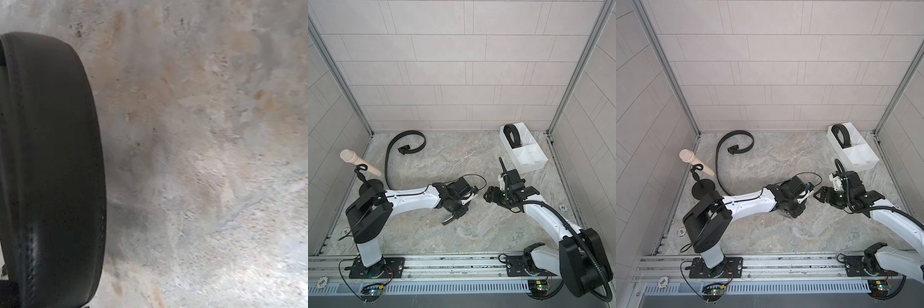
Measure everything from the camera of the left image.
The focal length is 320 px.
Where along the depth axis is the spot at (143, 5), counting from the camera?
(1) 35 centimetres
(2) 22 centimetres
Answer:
2
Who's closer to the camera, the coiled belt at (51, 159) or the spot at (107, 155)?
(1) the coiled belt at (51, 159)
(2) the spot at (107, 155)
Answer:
1
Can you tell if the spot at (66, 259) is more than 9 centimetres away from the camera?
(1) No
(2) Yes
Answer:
2
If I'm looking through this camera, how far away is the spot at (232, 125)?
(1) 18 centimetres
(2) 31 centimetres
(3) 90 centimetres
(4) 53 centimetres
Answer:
1
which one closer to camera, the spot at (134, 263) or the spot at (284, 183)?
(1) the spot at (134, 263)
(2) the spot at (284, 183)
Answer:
2
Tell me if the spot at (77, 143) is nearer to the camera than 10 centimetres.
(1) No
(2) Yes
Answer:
1
